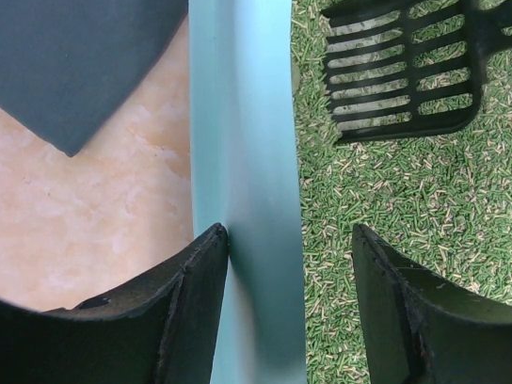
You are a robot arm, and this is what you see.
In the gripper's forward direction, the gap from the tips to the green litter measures 3.0 inches.
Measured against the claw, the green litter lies right.
